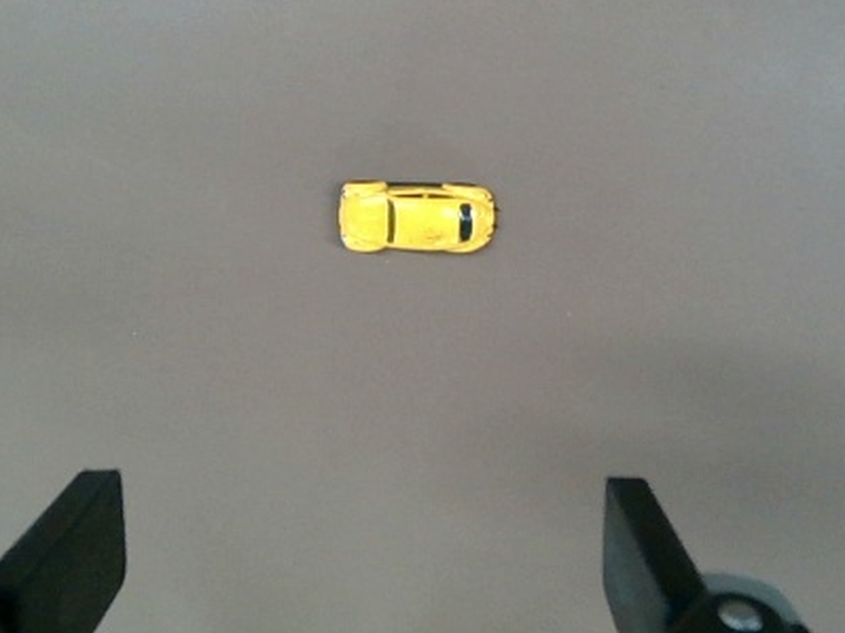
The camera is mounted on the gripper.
The lateral move that lines the hand up with the yellow beetle car is 0.3 cm right.
The forward offset of the yellow beetle car from the gripper's fingertips along the gripper's axis is 38.4 cm.
